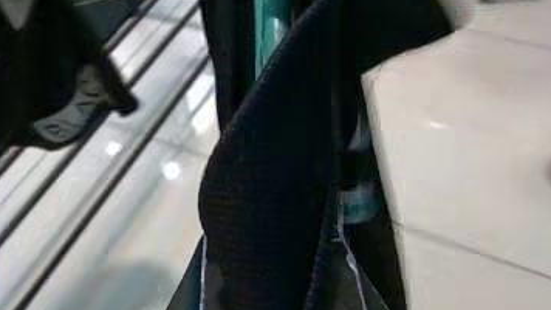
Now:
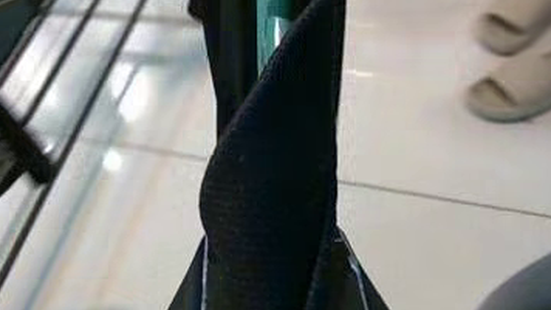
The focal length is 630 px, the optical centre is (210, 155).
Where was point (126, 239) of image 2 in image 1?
[183, 243]
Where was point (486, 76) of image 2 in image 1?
out of view
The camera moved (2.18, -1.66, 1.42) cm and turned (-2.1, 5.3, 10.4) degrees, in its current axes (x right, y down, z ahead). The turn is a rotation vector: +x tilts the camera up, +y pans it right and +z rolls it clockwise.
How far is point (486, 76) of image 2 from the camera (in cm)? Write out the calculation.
Match in image 1: out of view, so can't triangulate
Estimated depth ≈ 107.7 cm
